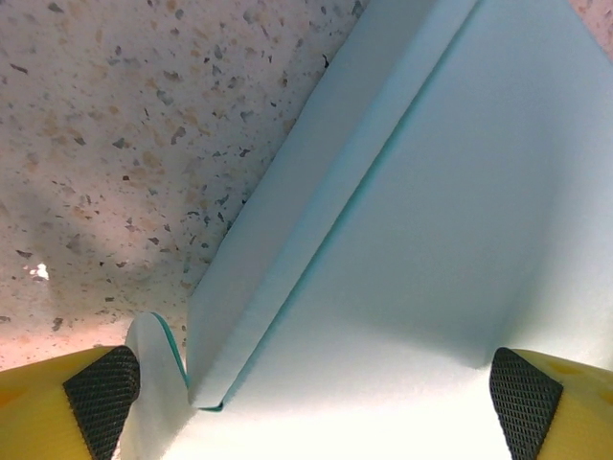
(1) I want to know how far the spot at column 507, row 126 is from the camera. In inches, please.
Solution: Roughly 3.0 inches.
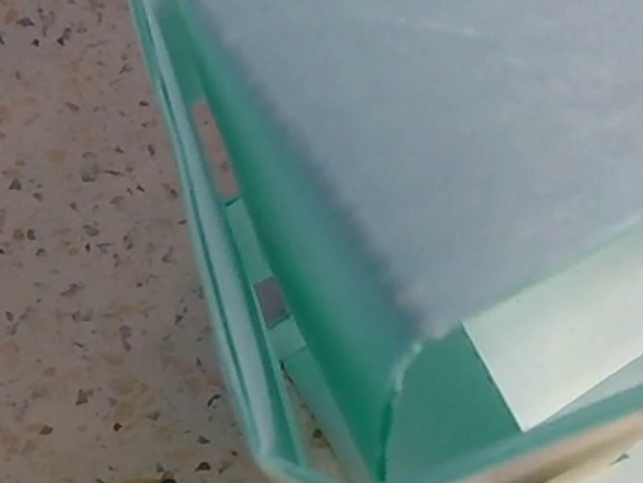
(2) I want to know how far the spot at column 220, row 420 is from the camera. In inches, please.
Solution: Roughly 5.6 inches.
